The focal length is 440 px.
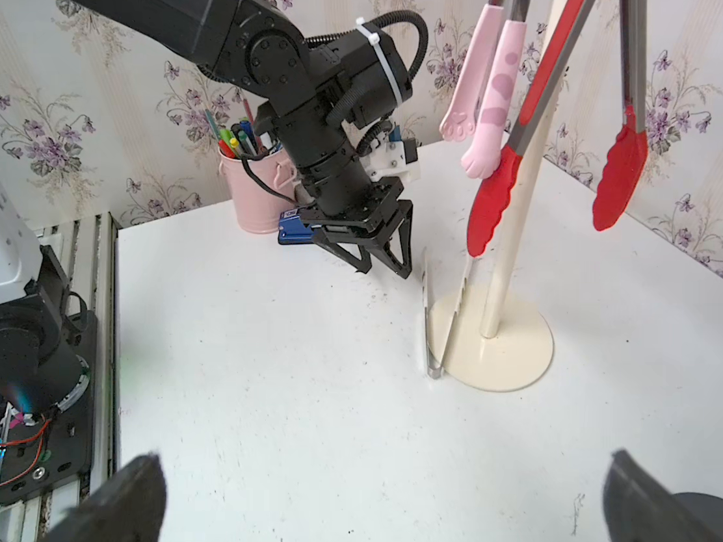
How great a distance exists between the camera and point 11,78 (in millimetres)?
558

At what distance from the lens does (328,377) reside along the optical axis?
47.4 centimetres

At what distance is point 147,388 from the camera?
0.475 metres

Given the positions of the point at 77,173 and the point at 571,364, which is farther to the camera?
the point at 77,173

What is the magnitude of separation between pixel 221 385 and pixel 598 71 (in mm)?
684

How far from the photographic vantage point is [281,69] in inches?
13.19

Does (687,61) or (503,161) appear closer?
(503,161)

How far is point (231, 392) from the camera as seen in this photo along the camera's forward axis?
46.9cm

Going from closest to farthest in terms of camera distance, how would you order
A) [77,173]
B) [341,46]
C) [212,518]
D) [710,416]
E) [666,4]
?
[341,46] < [212,518] < [710,416] < [666,4] < [77,173]

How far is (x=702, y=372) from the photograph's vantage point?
0.458 metres

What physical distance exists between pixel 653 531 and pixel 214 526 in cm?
38.0

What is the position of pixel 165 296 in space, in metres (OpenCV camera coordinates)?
(-0.246, 0.028, 0.566)

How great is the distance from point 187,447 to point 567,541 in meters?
0.337

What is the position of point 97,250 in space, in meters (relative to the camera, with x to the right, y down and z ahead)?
(-0.376, -0.030, 0.638)

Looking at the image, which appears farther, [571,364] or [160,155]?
[160,155]

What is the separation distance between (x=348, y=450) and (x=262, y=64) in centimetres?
32.2

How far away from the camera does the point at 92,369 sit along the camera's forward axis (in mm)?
484

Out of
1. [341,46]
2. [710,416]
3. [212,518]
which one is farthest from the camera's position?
[710,416]

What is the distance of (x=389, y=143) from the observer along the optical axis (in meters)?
0.459

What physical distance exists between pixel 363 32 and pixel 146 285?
413 millimetres

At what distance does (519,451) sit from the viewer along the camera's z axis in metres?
0.410

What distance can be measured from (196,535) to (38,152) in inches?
21.00

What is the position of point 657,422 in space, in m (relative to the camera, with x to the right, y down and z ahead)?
(0.284, 0.134, 0.422)
